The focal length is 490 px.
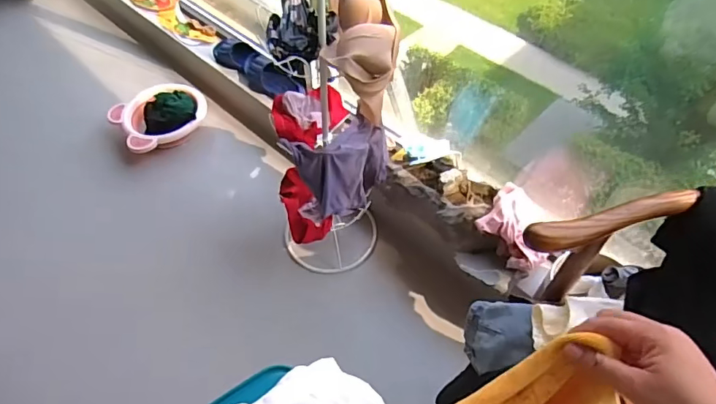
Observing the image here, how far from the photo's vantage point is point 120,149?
1.71m

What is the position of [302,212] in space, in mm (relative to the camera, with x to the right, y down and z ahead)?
(-160, 31, 1400)

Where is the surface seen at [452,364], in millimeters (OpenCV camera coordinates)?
(252, 434, 1318)

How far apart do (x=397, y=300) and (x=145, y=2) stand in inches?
63.61

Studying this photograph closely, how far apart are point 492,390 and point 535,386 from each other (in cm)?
3.6

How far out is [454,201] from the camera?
1244 millimetres

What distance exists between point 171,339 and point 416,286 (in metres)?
0.99

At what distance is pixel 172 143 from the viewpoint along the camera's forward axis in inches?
66.96

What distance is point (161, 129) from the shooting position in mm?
1718

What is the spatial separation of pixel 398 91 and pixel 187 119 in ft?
2.52

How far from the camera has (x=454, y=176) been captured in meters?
1.21

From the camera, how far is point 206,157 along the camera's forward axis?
172.8 centimetres

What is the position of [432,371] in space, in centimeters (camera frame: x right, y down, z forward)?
(20.3, 46.3, 134.2)

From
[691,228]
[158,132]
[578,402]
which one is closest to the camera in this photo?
[578,402]

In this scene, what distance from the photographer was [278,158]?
1708mm

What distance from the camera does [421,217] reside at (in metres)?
1.34

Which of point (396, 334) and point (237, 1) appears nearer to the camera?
point (396, 334)

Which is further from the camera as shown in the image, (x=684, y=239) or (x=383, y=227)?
(x=383, y=227)

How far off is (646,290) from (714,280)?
0.264 feet

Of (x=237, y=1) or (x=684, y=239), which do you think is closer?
(x=684, y=239)

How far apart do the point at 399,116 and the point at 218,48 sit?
70.4 centimetres

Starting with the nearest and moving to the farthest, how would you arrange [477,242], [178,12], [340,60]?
[340,60] → [477,242] → [178,12]

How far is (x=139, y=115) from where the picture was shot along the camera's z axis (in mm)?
1732
